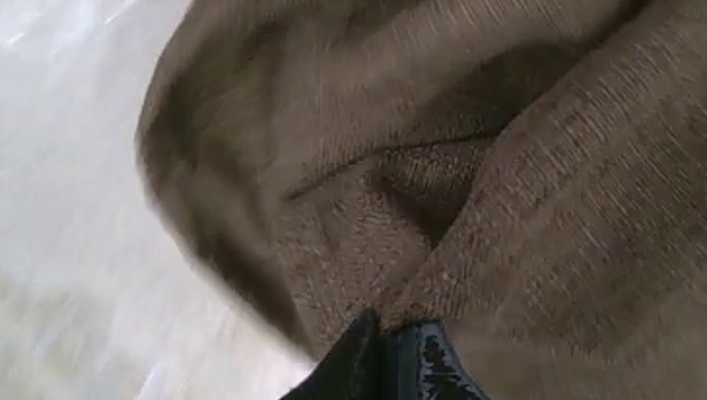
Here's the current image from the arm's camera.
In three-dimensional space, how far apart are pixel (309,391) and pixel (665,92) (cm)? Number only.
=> 9.9
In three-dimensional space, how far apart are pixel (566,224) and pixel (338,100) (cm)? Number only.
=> 5.4
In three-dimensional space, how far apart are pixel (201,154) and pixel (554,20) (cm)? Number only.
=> 8.0
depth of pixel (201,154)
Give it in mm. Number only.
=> 184
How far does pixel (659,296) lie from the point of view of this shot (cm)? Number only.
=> 17.2
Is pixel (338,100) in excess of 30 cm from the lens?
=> No.
